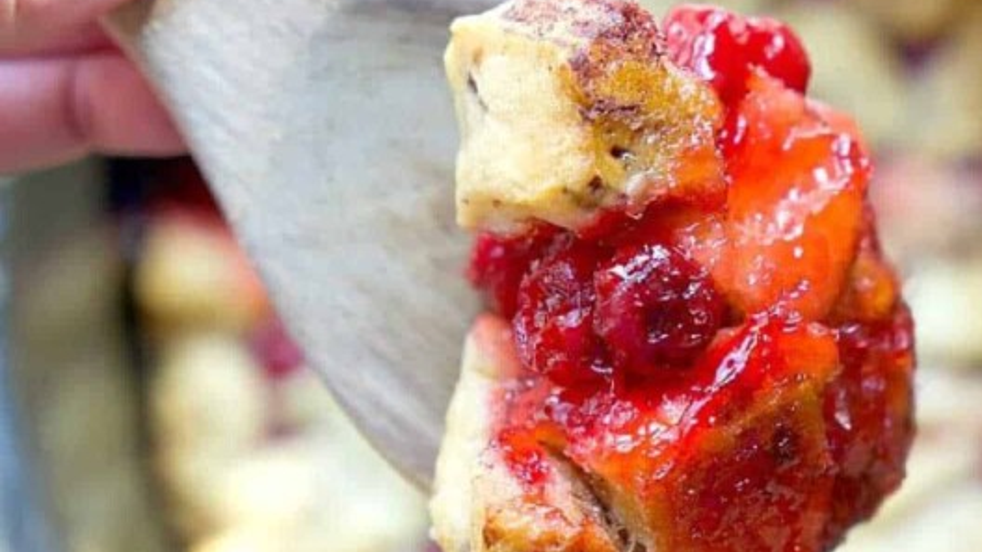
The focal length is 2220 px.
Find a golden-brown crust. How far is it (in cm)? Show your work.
Position in the image: (573, 112)
Edge pixels: (452, 90), (715, 136)
Apparent size = √((715 - 452)² + (136 - 90)²) = 267 px
Actual size ≈ 3.5 cm
Depth = focal length · actual size / apparent size = 2220 · 3.5 / 267 = 29.1 cm
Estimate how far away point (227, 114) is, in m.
0.344
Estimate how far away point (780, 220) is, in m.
0.302
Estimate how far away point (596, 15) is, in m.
0.294
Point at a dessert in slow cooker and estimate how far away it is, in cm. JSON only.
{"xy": [655, 333], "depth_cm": 28.9}
